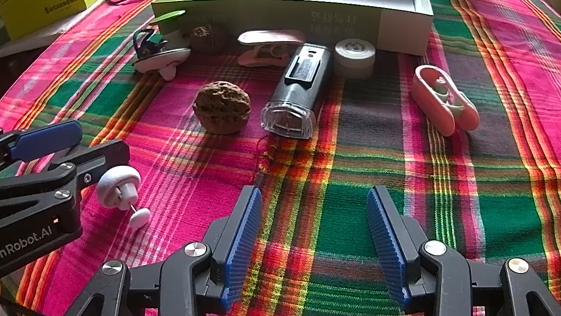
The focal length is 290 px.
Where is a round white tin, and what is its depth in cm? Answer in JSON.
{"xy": [354, 56], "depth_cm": 17.7}
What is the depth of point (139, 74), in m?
0.209
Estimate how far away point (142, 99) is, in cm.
18.5
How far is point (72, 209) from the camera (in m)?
0.078
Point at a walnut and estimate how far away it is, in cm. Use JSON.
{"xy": [222, 106], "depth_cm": 14.4}
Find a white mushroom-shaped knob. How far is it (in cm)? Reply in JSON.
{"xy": [118, 189], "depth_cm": 11.3}
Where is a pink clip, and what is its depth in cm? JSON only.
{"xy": [267, 46], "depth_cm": 19.2}
